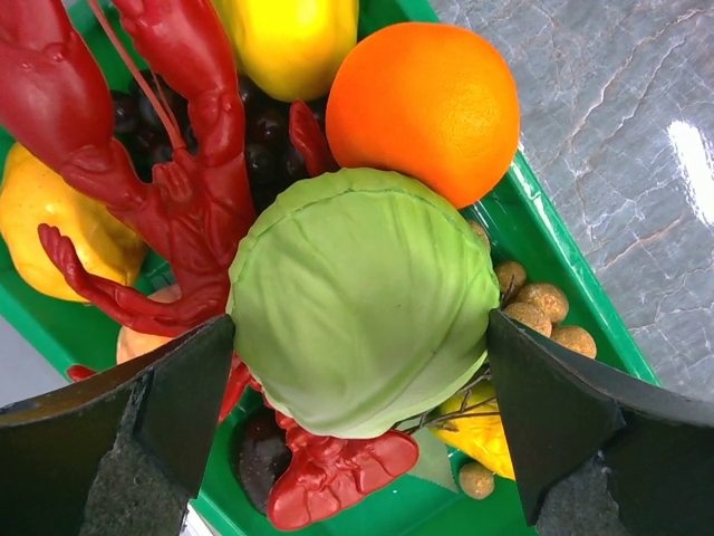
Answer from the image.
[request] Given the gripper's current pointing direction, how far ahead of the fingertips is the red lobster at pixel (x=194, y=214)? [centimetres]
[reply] 5.7 centimetres
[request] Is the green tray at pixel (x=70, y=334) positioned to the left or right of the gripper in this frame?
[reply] left
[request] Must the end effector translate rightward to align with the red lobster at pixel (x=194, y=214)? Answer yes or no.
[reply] no
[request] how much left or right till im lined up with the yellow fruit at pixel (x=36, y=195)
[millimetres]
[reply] left by 144 millimetres
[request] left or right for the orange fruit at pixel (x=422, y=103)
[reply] right
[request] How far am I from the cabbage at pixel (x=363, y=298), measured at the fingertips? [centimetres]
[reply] 1.7 centimetres
